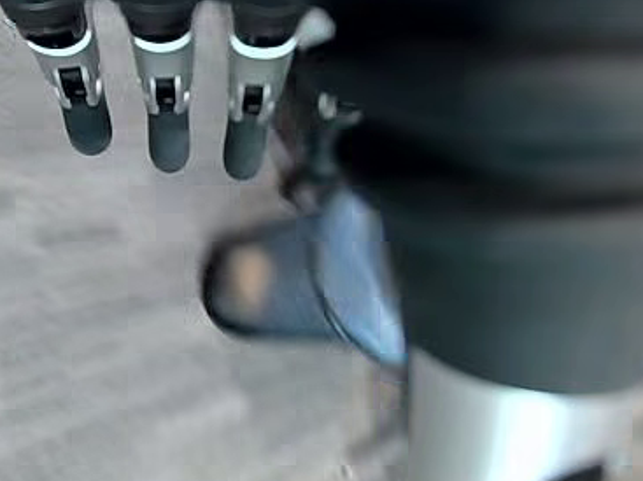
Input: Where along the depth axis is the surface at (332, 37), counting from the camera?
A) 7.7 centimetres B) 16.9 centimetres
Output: A)
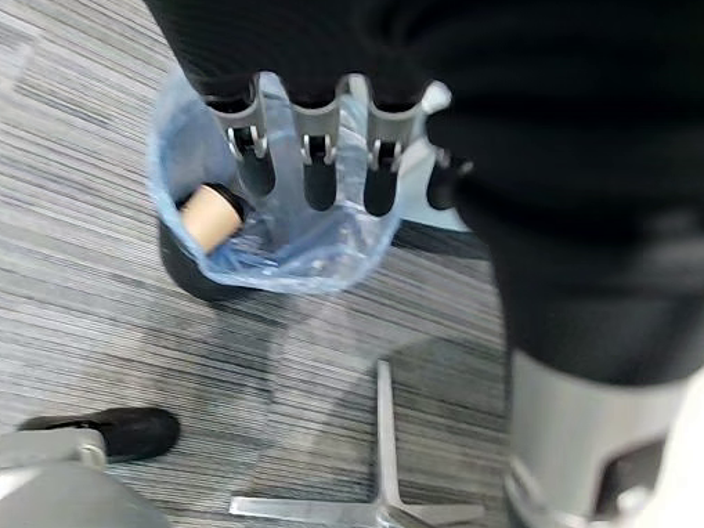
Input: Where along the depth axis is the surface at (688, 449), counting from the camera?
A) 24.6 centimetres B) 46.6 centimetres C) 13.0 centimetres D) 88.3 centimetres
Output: C)
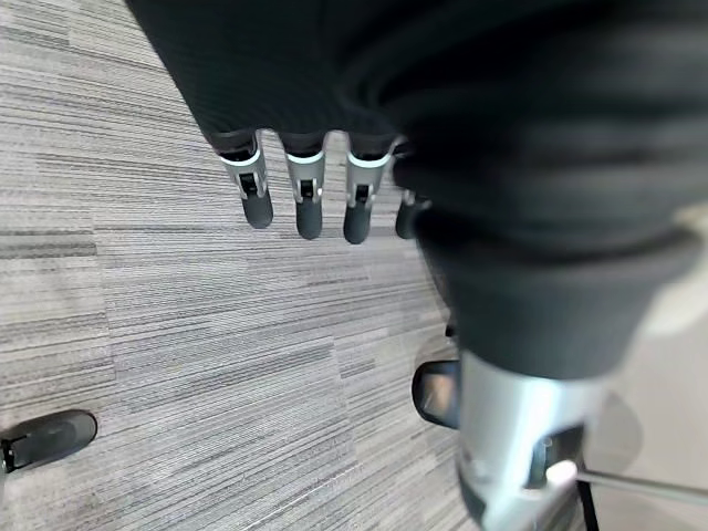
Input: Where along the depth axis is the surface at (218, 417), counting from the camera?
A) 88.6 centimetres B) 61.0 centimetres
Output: B)
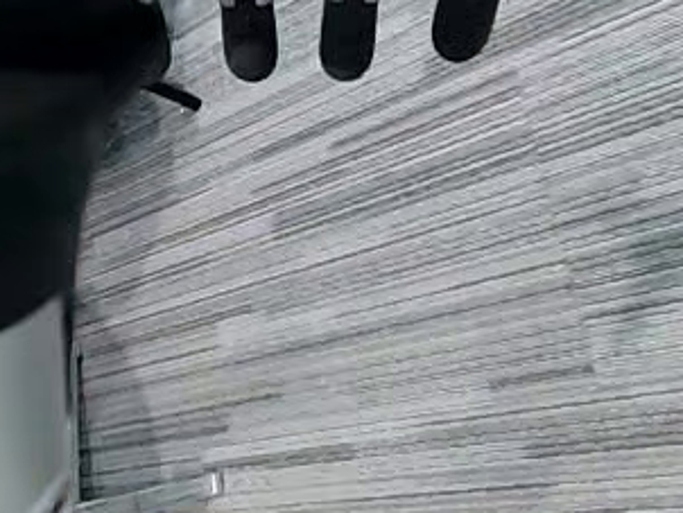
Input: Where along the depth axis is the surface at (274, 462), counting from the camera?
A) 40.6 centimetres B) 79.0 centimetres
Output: B)
